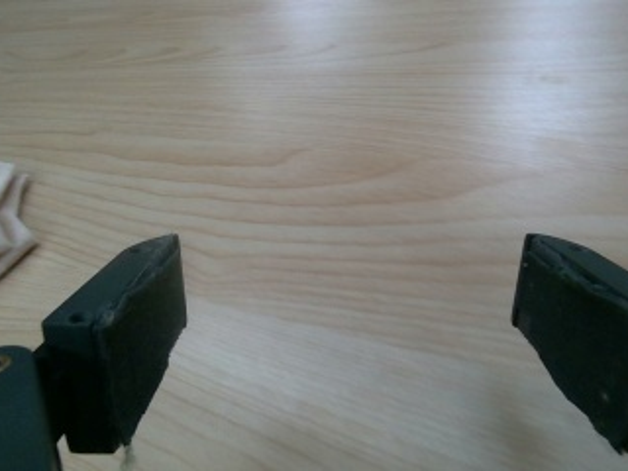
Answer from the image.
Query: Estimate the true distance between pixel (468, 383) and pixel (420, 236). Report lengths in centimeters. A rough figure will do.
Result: approx. 5 centimeters
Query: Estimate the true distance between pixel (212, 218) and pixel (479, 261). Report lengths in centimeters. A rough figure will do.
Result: approx. 11 centimeters
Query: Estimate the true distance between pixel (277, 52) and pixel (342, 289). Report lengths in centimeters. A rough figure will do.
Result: approx. 18 centimeters
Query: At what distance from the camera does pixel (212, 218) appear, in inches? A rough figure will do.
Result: approx. 7 inches
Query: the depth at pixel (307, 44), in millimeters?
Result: approx. 266 millimeters
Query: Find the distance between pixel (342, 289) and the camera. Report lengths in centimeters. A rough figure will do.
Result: approx. 15 centimeters
